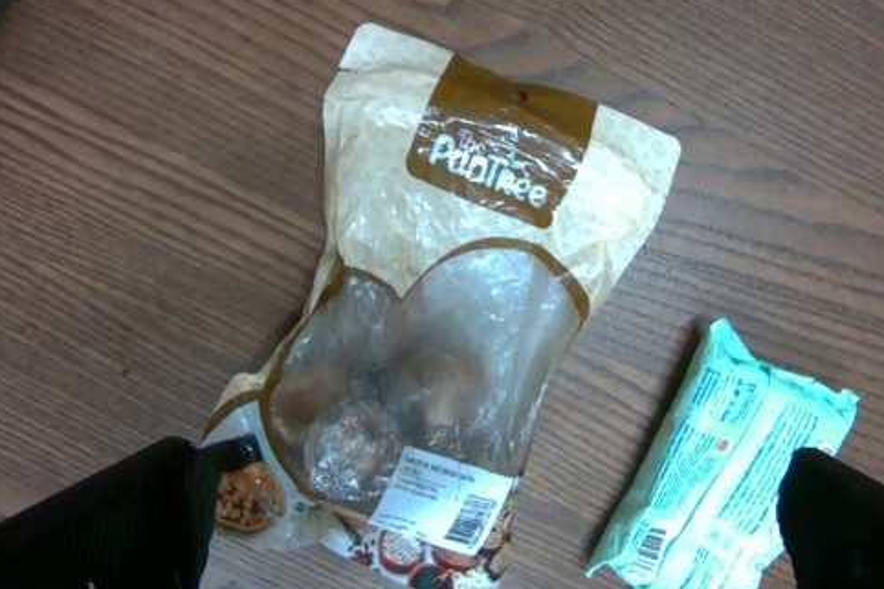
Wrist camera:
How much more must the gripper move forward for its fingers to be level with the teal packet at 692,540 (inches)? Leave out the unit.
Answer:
4.4
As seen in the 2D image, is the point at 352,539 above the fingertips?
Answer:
no
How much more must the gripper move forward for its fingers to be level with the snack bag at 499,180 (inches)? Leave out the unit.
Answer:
6.8
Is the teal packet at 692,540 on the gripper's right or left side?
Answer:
right
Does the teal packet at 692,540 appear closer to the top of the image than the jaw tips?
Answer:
no
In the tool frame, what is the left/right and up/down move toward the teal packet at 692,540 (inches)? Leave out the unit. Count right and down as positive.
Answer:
3.5, 6.0
